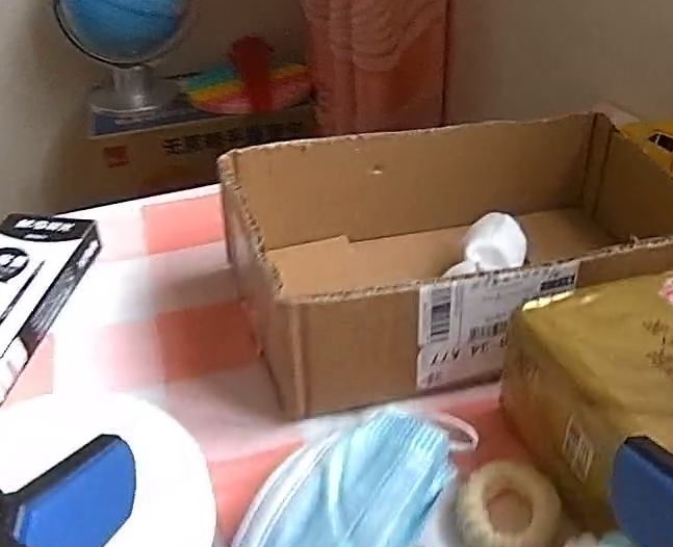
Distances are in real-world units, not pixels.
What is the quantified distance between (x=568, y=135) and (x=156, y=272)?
0.846 ft

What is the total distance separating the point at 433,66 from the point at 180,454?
81.4 centimetres

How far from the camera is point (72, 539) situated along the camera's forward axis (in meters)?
0.115

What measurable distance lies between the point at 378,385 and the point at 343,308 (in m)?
0.049

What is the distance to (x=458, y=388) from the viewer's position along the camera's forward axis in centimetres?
35.7

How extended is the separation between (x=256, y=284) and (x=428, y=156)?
14.4cm

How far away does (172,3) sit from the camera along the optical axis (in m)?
1.033

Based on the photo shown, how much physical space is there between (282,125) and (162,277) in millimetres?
705

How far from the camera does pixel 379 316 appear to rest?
1.030 feet

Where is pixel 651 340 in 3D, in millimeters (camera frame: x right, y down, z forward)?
(123, 27, 285)

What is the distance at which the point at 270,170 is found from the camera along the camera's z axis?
414mm

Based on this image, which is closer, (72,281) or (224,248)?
(72,281)

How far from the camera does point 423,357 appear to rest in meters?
0.334

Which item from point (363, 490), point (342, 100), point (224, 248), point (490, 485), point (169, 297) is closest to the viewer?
point (363, 490)

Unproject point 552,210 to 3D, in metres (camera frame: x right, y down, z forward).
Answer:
(0.134, -0.039, 0.469)

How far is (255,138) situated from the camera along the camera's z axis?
1117mm

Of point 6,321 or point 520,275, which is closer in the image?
point 520,275

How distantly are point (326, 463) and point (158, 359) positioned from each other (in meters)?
0.137

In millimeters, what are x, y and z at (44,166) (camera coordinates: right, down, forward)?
(-515, -185, 1287)

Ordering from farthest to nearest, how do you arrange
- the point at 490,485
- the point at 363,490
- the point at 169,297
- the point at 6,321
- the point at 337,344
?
the point at 169,297
the point at 6,321
the point at 337,344
the point at 490,485
the point at 363,490

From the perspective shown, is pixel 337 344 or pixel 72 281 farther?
pixel 72 281

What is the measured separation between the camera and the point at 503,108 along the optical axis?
0.864 m

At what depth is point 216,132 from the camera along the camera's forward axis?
42.94 inches
